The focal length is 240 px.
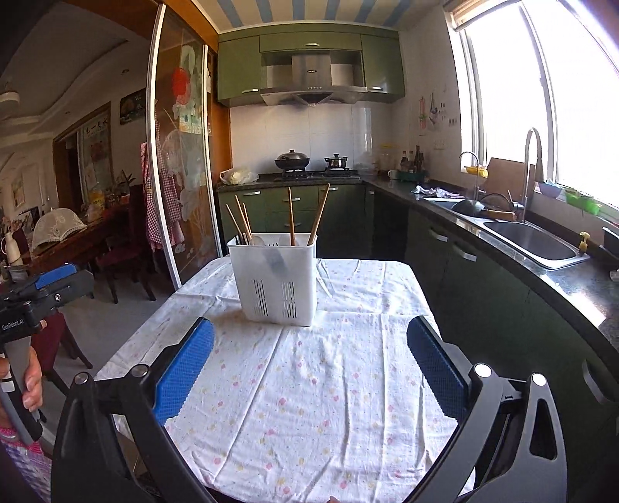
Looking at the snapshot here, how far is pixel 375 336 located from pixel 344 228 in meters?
1.777

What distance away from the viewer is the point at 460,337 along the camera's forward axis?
683 millimetres

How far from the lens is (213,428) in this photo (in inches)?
9.06

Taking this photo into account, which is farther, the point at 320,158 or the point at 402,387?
the point at 320,158

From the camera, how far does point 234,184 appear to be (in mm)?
1969

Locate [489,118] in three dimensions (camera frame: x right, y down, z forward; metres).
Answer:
(1.203, -0.909, 1.030)

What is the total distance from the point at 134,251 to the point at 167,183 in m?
0.782

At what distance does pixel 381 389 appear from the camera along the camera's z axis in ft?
0.936

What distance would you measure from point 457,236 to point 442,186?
1.051 m

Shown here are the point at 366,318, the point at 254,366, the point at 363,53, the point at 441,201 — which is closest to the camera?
the point at 254,366

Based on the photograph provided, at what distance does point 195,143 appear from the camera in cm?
151.3

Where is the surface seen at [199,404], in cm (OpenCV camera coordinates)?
(-15.1, 20.9, 26.1)

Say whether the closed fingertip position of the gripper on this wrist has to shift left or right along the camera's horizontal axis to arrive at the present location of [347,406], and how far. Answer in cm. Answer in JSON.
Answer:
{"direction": "right", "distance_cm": 5.1}

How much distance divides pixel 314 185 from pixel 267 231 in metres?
0.581

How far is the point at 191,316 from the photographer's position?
1.480ft

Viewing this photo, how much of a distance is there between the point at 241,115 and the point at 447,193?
212.4 cm

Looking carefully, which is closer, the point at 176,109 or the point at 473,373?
the point at 473,373

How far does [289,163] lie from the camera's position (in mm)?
2022

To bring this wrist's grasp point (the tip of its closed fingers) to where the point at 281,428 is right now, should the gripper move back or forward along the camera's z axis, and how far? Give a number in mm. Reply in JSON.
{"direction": "forward", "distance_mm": 110}

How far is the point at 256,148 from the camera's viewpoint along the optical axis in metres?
2.299

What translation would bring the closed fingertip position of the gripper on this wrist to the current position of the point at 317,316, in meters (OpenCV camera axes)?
(0.017, 0.080, 0.320)

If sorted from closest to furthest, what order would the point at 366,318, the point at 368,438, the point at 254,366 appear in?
the point at 368,438 → the point at 254,366 → the point at 366,318

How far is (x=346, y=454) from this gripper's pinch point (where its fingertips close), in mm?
208

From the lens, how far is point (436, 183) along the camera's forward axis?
162.7 centimetres

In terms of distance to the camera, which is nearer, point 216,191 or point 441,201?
point 441,201

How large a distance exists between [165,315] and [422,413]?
0.520 metres

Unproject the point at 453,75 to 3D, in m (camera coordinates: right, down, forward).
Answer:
(1.039, -1.278, 1.082)
